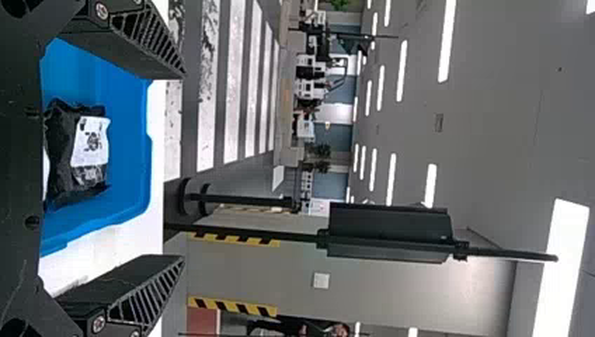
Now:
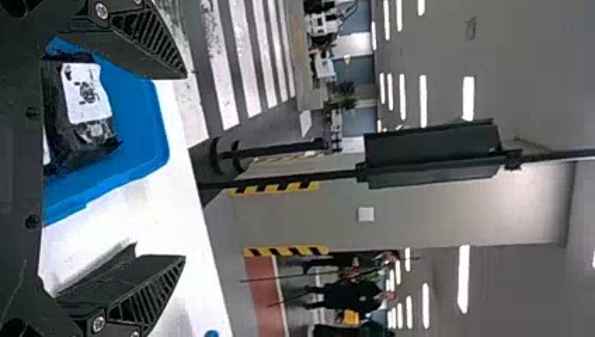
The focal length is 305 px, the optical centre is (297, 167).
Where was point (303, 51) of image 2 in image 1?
[288, 110]
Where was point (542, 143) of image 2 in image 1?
[490, 238]
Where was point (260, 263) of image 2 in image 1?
[203, 316]
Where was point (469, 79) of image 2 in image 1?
[433, 167]
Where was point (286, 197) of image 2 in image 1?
[245, 249]
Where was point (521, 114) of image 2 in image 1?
[474, 207]
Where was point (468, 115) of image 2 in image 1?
[428, 200]
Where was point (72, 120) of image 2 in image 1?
[73, 163]
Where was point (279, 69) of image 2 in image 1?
[262, 123]
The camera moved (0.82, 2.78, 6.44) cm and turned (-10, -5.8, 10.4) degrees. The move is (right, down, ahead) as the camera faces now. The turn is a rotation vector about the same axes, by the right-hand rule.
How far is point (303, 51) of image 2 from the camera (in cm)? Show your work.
In image 1: (288, 110)
Lens distortion: small
Corrected for the turn = (288, 110) rotated by (10, 5.8, -10.4) degrees = (303, 53)
Disparity in y = 53 - 51 = 2 px, too small to triangulate
Depth ~ 772.3 cm
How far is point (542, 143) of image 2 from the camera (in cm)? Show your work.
In image 1: (490, 238)
Lens distortion: small
Corrected for the turn = (490, 238) rotated by (10, 5.8, -10.4) degrees = (538, 146)
Disparity in x = 538 - 542 = -4 px, too small to triangulate
Depth ~ 261.2 cm
